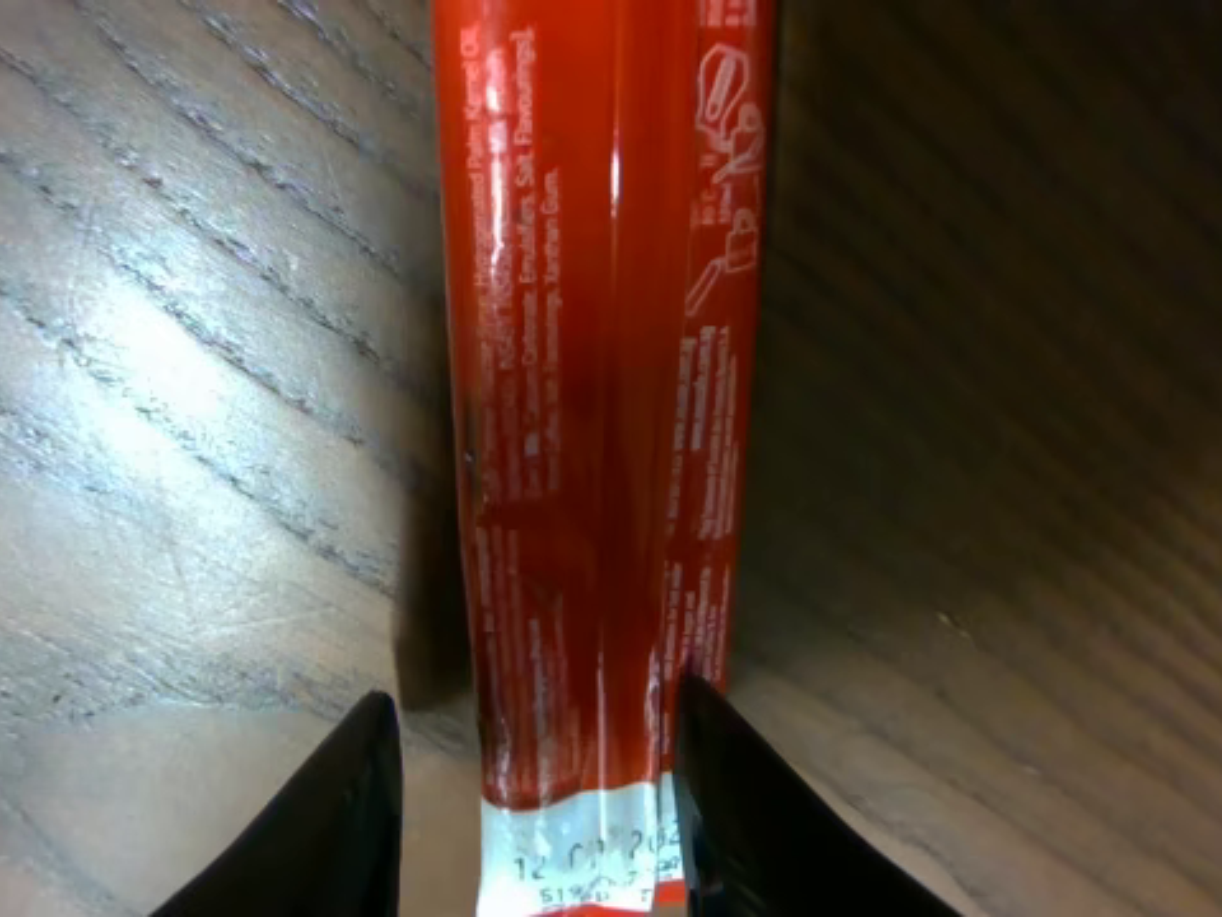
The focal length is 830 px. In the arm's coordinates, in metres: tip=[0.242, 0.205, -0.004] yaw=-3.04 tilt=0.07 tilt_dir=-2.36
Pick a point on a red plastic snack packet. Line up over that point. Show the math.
Red plastic snack packet: pixel (604, 98)
Where the gripper would land: (512, 757)
Offset right in the image ≈ 0.007 m
Offset up in the image ≈ 0.070 m
Image right, in the arm's axes = (cos(yaw), sin(yaw)) = (cos(-3.04), sin(-3.04)) = (-0.995, -0.101)
Image up, in the arm's axes = (-sin(yaw), cos(yaw)) = (0.101, -0.995)
Move = offset right × image right + offset up × image up = 0.007 × (-0.995, -0.101) + 0.070 × (0.101, -0.995) = (0.000, -0.070) m
New position = tip + move = (0.242, 0.205) + (0.000, -0.070) = (0.242, 0.135) m
Distance to move = √(0.000² + (-0.070)²) = 0.070 m
Lined up to begin with (within 0.02 m)? 0.070 ≥ 0.02, so no
